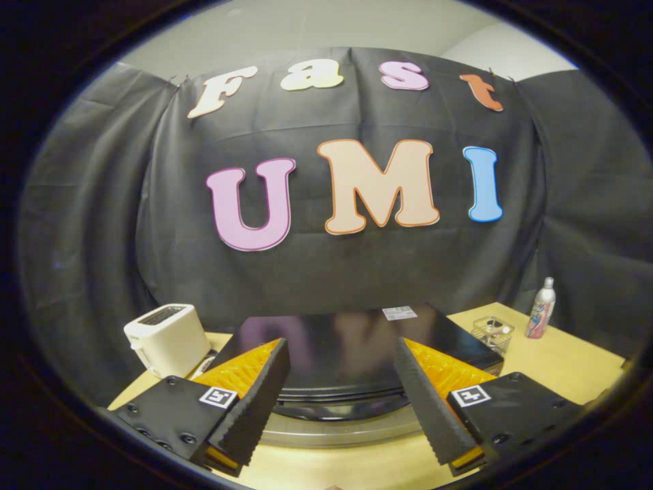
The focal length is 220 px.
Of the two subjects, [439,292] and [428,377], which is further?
[439,292]

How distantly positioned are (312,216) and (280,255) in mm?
157

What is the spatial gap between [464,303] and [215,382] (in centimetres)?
80.5

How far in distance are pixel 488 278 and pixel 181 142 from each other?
1.28 m

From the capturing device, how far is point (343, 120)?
60.7cm

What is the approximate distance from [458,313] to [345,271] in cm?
44.0

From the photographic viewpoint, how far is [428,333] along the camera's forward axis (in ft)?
0.84

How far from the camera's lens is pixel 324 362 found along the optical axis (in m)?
0.22

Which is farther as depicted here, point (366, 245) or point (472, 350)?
point (366, 245)

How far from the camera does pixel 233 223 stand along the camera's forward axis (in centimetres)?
63.6

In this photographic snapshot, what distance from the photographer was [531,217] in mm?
630

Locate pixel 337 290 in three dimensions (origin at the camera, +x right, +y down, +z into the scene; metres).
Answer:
(0.032, 0.153, 0.643)

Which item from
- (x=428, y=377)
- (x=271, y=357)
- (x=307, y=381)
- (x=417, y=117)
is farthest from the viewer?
(x=417, y=117)

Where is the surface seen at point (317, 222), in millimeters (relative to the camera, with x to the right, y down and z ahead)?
(-25, -72, 629)

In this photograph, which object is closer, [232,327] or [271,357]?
[271,357]

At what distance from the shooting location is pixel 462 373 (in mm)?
76

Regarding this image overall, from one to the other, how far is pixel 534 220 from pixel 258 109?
3.918 ft

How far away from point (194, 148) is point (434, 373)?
895mm

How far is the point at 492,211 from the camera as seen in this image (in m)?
0.62

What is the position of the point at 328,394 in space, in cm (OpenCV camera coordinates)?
(-0.2, 15.7, 16.1)

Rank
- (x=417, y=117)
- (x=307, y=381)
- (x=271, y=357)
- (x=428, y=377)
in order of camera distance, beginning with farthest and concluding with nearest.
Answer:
1. (x=417, y=117)
2. (x=307, y=381)
3. (x=271, y=357)
4. (x=428, y=377)

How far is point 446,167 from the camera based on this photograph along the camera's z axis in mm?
614

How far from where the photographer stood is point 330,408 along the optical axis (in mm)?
152
